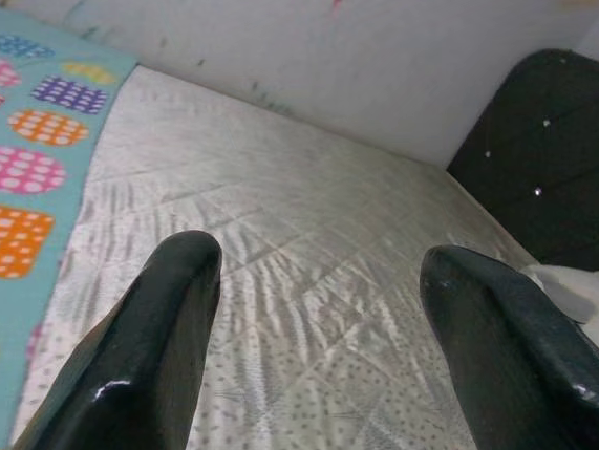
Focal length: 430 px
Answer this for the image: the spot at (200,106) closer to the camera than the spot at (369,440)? No.
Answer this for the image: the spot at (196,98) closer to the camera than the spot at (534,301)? No.
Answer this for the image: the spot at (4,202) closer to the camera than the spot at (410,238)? Yes.
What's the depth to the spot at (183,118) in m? 1.05 m.
